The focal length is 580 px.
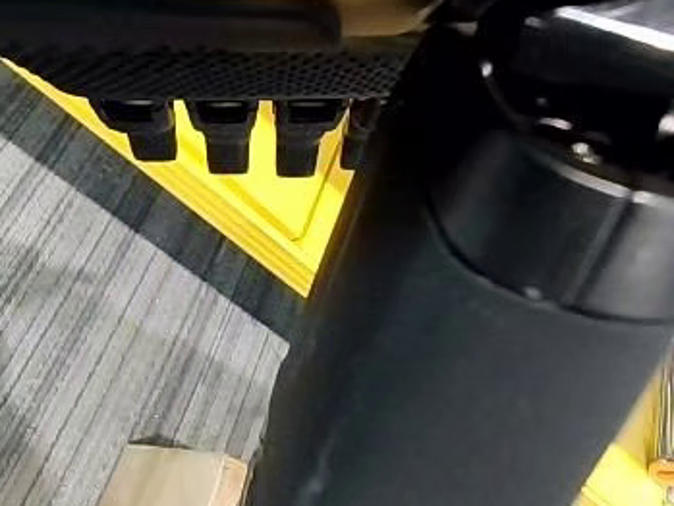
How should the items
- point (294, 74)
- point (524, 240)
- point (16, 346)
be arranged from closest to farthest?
point (524, 240)
point (294, 74)
point (16, 346)

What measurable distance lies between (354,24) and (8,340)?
59.5cm

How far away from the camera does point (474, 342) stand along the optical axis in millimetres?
67

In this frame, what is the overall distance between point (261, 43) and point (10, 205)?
0.61 m

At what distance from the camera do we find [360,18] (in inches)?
2.37

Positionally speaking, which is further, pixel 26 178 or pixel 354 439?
pixel 26 178

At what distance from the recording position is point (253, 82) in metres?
0.09

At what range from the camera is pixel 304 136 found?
13.2cm

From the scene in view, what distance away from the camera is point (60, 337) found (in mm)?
582

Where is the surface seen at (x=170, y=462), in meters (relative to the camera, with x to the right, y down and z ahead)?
(-0.153, 0.190, 0.533)

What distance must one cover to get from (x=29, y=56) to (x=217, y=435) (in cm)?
65.6

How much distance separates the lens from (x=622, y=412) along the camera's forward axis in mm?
74

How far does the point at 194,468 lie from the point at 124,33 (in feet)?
1.65

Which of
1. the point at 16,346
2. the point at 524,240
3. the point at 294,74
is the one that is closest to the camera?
the point at 524,240

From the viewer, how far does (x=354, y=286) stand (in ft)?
0.23

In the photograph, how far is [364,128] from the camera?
140 mm

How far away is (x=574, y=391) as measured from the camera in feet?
0.23

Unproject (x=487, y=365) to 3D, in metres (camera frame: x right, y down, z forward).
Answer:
(0.016, 0.012, 0.069)

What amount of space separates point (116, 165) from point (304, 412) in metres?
0.65

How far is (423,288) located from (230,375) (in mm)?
676

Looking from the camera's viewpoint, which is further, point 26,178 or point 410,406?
point 26,178

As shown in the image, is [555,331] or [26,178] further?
[26,178]

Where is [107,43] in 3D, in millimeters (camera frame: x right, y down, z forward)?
(-27, -25, 66)
